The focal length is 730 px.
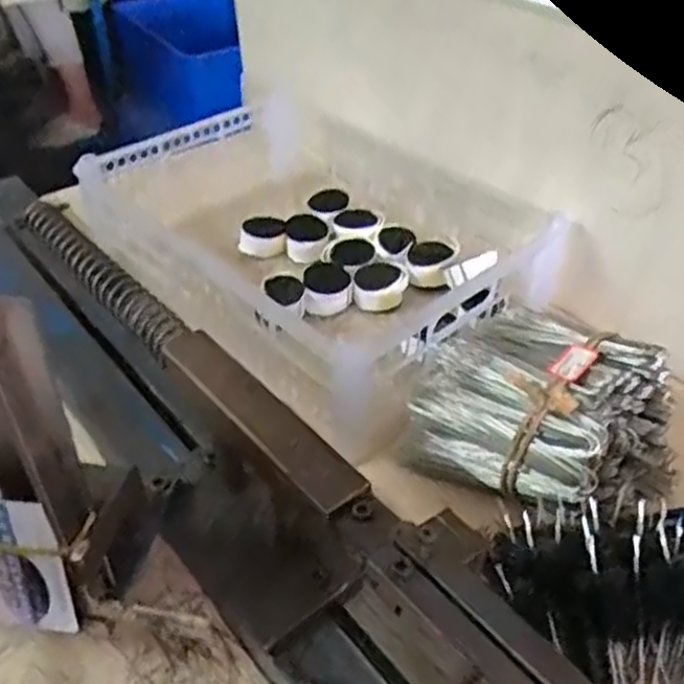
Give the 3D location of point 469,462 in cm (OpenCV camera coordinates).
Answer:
(9.4, 8.9, 53.8)

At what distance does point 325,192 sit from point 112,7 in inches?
57.19

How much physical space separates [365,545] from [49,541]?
0.156 m

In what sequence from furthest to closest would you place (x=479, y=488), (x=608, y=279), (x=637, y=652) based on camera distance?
(x=608, y=279) > (x=479, y=488) > (x=637, y=652)

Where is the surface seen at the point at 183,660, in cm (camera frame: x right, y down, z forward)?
(-9.9, 19.9, 45.7)

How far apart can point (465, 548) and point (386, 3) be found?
0.564m

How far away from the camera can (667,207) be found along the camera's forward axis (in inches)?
23.12

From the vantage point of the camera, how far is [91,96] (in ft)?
6.965

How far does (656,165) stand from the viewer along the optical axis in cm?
57.4

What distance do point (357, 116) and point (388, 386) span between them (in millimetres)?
352

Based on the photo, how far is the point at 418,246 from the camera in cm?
74.2

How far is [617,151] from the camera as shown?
592mm

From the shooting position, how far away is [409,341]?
56.8 centimetres

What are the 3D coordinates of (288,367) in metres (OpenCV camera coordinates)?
(-0.049, 0.024, 0.670)

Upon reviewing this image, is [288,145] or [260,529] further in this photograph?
[288,145]

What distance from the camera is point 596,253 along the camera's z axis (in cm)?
65.7

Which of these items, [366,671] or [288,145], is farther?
[288,145]

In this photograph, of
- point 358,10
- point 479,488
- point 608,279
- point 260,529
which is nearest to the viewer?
point 260,529

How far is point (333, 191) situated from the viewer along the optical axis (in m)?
0.813

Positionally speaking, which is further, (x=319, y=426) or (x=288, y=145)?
(x=288, y=145)

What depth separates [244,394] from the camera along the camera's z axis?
1.382ft

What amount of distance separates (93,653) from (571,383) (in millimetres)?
372

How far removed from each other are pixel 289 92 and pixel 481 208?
0.270 meters
